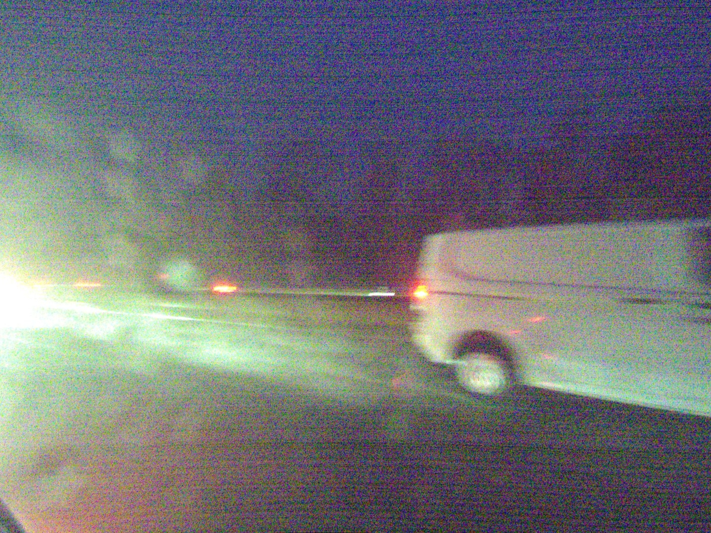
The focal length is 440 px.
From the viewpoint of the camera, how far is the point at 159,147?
1696 mm

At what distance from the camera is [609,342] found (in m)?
4.31

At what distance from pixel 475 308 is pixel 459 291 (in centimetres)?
27

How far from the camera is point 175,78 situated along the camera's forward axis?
47.5 inches

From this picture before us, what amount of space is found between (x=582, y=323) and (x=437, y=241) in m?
1.80

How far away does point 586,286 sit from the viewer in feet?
14.9

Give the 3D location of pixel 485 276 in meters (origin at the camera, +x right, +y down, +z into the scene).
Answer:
(1.45, 0.11, 5.08)

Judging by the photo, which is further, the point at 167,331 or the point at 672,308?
the point at 167,331

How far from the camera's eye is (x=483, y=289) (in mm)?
5043

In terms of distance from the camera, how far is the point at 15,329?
12.3 m

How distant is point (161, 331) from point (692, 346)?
35.0ft

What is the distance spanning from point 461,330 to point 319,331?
5.92 metres

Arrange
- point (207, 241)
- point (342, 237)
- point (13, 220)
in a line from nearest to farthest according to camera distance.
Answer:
point (207, 241) < point (13, 220) < point (342, 237)

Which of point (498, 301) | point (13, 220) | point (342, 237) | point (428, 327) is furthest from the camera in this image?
point (342, 237)

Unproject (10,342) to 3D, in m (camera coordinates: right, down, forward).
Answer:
(-7.97, 1.71, 9.74)

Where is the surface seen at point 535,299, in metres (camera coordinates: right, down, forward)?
(1.86, 0.33, 4.72)

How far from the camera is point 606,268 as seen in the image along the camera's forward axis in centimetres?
429

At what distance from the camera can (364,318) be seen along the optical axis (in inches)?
233

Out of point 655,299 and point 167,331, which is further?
point 167,331

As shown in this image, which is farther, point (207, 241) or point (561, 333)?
point (561, 333)

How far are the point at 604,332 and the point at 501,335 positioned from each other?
0.96 meters

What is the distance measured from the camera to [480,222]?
5155 millimetres

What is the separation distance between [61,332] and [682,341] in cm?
1332
